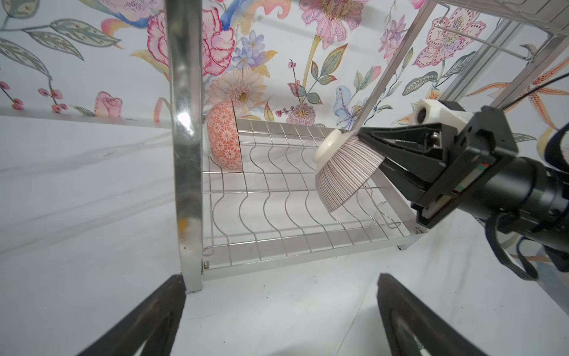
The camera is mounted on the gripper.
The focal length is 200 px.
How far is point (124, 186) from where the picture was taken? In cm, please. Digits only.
31.8
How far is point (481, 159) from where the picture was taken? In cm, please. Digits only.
13.7
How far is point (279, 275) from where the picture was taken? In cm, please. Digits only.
29.1
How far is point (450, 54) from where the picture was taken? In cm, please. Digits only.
55.7
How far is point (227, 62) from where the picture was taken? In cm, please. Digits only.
42.5
